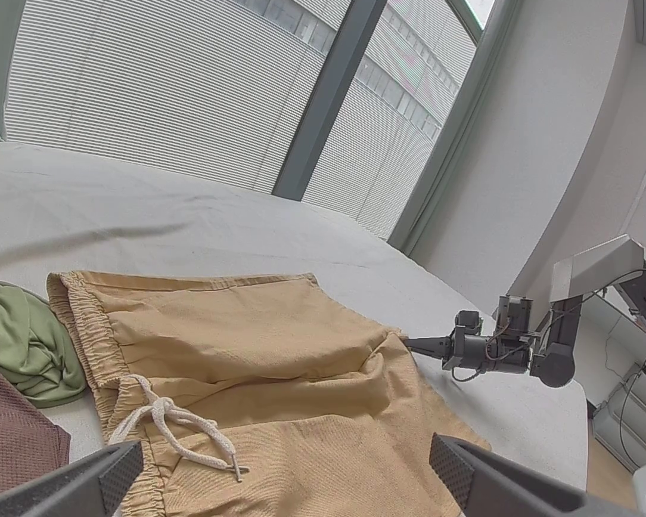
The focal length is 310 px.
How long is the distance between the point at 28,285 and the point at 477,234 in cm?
220.0

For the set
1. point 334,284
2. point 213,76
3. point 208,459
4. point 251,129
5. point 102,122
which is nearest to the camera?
point 208,459

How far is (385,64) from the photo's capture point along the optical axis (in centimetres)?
154.9

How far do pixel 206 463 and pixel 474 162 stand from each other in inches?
89.33

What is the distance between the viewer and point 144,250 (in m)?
0.447

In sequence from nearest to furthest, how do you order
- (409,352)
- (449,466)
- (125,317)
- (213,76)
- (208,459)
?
(449,466) < (208,459) < (125,317) < (409,352) < (213,76)

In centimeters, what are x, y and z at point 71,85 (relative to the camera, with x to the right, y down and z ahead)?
(-79.9, -60.0, 74.6)

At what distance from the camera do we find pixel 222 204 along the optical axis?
0.905 meters

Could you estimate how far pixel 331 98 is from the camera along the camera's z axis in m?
1.403

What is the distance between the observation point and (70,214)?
1.409 feet

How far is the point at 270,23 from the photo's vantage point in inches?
44.62

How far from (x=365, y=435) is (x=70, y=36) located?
1.296 metres

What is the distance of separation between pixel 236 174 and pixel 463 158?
1545 mm

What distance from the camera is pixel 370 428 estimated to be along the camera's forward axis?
317mm

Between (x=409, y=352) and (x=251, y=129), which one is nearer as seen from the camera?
(x=409, y=352)

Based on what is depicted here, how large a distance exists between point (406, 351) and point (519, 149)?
1.983m

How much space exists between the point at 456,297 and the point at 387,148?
1062mm

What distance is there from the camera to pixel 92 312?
220 millimetres

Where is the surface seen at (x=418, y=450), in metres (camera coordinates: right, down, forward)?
(0.115, 0.215, 0.310)

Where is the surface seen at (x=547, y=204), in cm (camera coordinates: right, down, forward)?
(140.1, -35.4, 172.5)

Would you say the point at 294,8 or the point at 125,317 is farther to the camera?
the point at 294,8

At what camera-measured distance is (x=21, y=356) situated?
16.4 cm

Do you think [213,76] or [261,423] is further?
[213,76]
